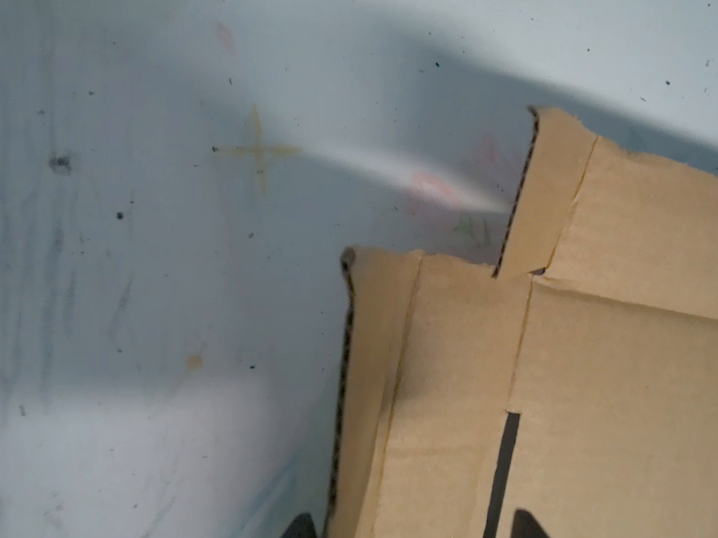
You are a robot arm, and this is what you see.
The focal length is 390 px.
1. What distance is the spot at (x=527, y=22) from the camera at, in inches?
7.4 in
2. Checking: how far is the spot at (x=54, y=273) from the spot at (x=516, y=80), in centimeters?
19.8 cm
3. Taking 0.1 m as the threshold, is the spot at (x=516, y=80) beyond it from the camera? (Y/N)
Y
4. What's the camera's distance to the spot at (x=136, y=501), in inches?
5.4 in
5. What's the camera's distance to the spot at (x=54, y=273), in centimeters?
14.3 cm
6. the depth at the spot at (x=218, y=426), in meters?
0.144 m
